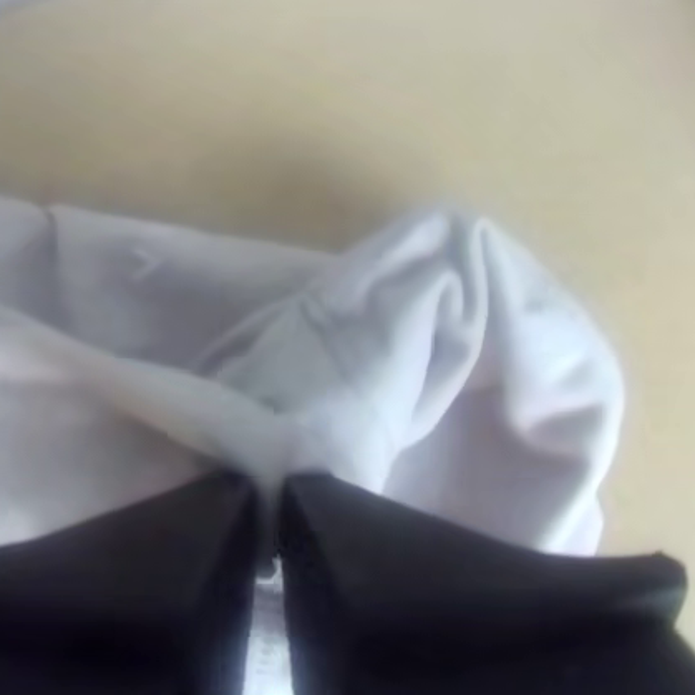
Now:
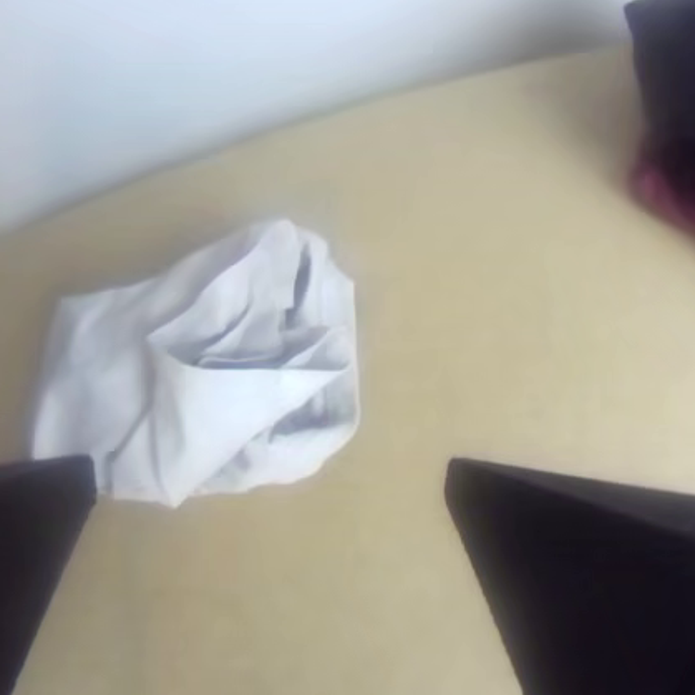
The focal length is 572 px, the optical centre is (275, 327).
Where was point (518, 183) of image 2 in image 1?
[680, 187]
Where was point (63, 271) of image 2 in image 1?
out of view
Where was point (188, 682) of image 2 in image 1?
out of view
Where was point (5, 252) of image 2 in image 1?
out of view
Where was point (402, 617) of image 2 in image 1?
out of view
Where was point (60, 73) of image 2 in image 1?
out of view
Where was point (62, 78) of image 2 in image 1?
out of view
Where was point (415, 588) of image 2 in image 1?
out of view
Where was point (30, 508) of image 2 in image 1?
on the gripper
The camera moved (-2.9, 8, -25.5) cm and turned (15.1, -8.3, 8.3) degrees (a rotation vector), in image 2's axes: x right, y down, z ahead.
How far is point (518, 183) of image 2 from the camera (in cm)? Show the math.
In image 1: (680, 187)
Lens distortion: too large to triangulate
Estimated depth ≈ 40.1 cm
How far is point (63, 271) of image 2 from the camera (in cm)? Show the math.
In image 1: out of view, so can't triangulate
Estimated depth ≈ 69.4 cm
